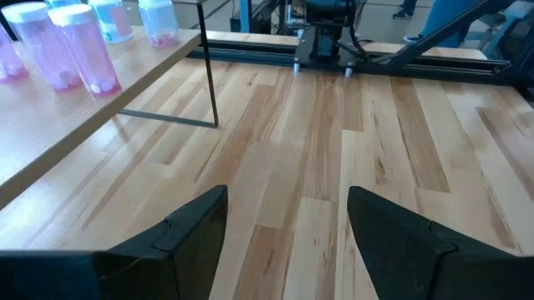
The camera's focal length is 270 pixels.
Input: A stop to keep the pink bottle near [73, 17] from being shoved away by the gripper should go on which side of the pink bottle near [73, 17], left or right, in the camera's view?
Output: Left.
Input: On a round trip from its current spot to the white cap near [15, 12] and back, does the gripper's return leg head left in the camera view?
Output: No.
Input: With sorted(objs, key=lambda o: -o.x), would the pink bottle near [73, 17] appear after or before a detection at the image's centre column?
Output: After.
